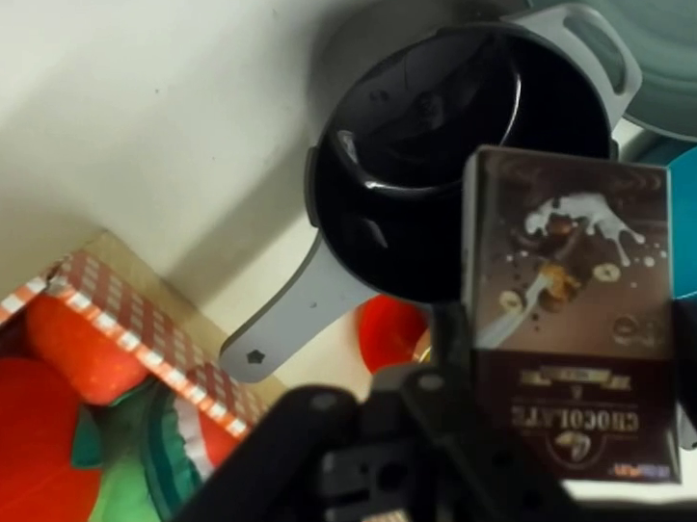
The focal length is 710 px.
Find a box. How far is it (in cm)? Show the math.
Location: (565, 214)
Endpoints: (563, 156), (574, 479)
Size in the image = sqrt((574 - 563)^2 + (479 - 156)^2) = 323 px
Actual size ≈ 7.0 cm
Depth = focal length * actual size / size in the image = 710 * 7.0 / 323 = 15.4 cm
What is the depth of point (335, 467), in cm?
11.2
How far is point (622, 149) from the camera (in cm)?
37.2
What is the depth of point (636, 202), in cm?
15.9
